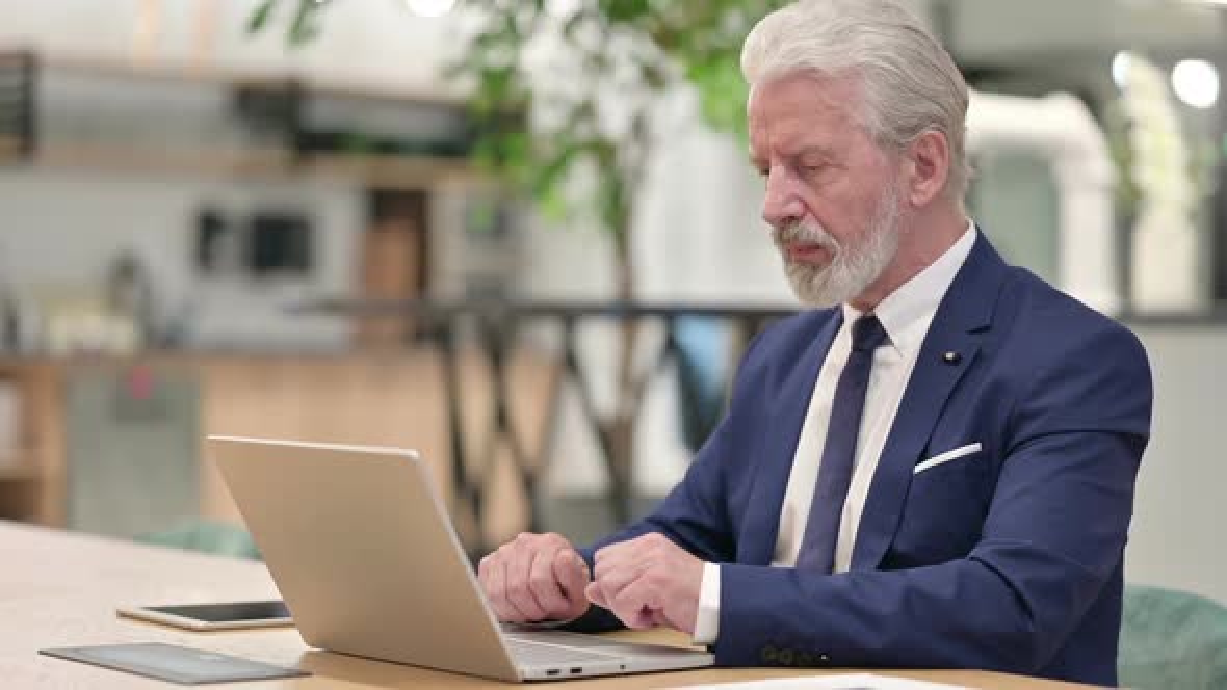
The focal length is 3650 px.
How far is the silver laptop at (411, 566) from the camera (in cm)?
284.4
